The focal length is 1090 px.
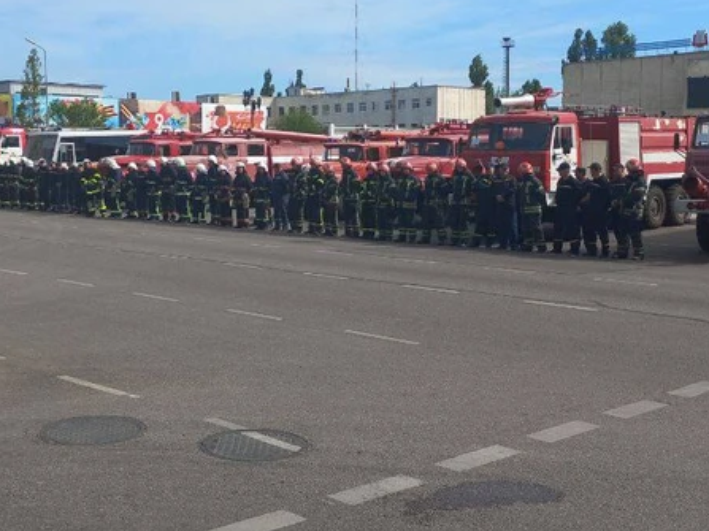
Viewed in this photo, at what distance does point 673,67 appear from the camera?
65.4 metres

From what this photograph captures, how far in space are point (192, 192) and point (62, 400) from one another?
21571 mm

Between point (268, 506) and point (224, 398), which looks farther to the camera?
point (224, 398)

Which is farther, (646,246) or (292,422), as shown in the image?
(646,246)

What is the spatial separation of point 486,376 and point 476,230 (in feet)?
41.7

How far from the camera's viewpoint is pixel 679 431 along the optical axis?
286 inches

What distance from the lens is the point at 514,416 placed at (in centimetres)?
764

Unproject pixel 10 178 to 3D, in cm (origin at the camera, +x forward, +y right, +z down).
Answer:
(3589, -1153, -292)

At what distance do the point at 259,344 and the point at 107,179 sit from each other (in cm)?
2291

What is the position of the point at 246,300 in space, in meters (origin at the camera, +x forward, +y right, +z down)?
(13.52, -1.34, 0.43)

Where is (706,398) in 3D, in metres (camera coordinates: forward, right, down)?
(8.27, 2.60, 0.98)

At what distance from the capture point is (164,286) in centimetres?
1498

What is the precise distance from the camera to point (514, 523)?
545 centimetres

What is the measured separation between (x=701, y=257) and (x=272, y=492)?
49.0 ft

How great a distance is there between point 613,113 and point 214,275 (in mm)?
11604

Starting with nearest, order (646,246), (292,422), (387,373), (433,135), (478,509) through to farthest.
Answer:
(478,509), (292,422), (387,373), (646,246), (433,135)

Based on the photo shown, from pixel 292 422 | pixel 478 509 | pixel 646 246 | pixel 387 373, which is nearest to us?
pixel 478 509

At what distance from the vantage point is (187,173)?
29.8m

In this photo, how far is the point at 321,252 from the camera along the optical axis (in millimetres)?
20374

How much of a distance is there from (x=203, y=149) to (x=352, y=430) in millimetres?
29544

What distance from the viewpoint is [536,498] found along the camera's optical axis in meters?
5.84

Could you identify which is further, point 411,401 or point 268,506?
point 411,401

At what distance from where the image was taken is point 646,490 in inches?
235
